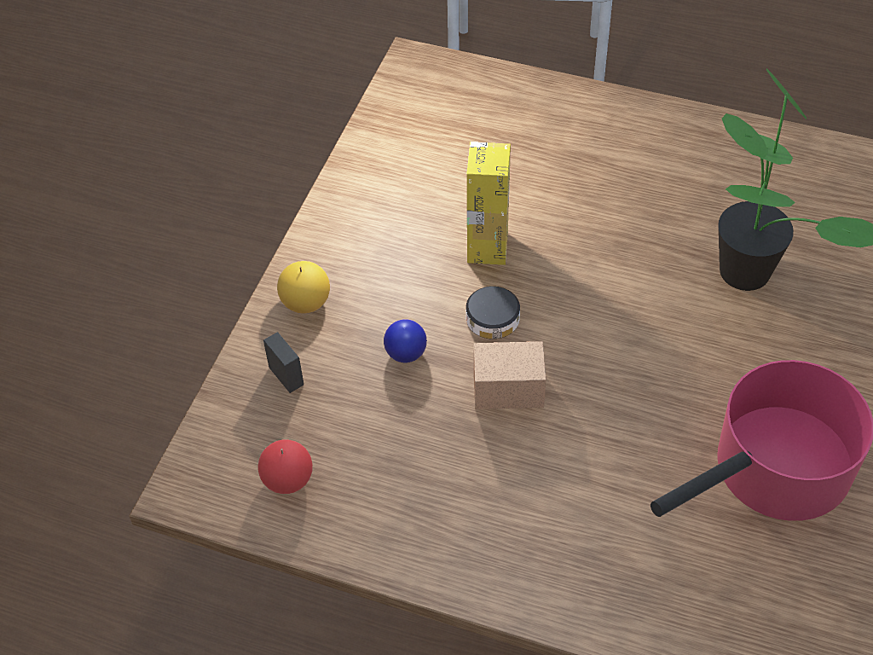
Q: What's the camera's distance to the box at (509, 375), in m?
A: 1.94 m
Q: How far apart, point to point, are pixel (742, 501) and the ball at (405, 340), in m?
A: 0.55 m
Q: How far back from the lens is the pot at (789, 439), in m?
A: 1.94 m
